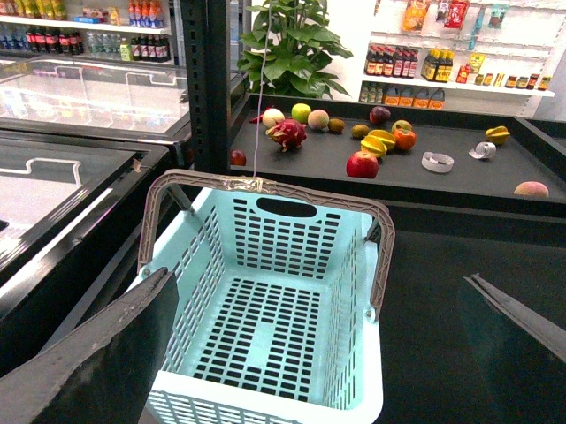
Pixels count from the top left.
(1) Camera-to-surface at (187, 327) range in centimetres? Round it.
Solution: 55
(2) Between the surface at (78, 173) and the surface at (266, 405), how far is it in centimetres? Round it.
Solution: 72
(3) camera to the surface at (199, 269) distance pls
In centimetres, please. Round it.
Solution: 58
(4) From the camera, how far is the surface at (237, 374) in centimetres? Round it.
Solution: 54
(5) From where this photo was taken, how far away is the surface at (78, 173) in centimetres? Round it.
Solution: 81
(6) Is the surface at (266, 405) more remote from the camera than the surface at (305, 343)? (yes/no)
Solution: no
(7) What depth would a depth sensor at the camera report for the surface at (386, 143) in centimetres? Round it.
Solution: 129
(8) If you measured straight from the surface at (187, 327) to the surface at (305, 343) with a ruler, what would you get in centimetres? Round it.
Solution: 20
